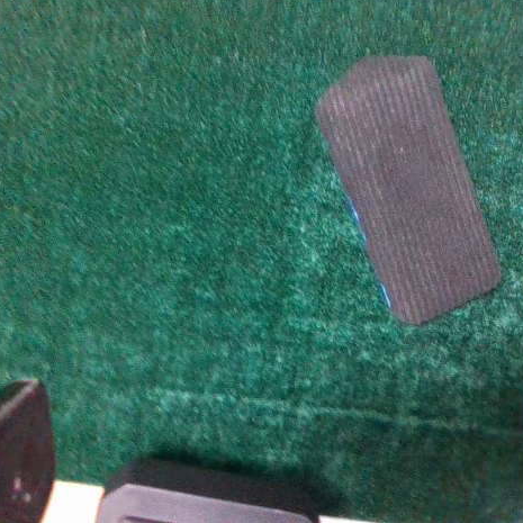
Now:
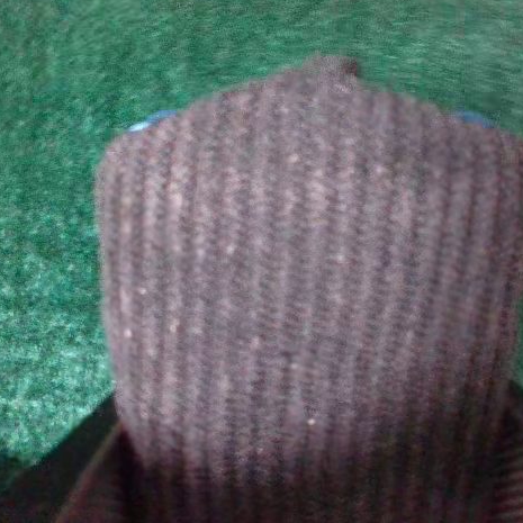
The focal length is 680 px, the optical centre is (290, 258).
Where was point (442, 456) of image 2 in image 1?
out of view
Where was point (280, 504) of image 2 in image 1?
out of view
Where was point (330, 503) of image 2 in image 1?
out of view
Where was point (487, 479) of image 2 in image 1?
on the gripper
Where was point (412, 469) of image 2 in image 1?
out of view
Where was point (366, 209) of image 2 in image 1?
out of view
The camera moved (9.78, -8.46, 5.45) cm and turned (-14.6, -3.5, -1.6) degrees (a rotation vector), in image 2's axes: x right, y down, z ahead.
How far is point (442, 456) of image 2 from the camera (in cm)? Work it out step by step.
In image 1: out of view, so can't triangulate
Estimated depth: about 9.3 cm
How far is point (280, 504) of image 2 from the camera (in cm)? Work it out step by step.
In image 1: out of view, so can't triangulate
Estimated depth: about 9.3 cm
